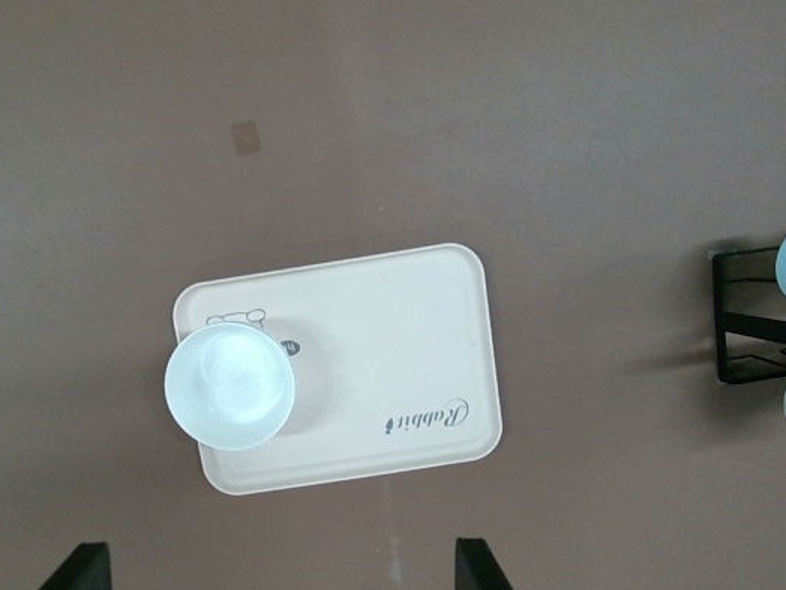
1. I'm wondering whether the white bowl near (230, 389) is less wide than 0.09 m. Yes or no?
No.
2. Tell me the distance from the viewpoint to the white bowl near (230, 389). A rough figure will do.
The depth is 0.57 m.
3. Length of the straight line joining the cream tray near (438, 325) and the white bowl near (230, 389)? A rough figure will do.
It comes to 0.21 m.
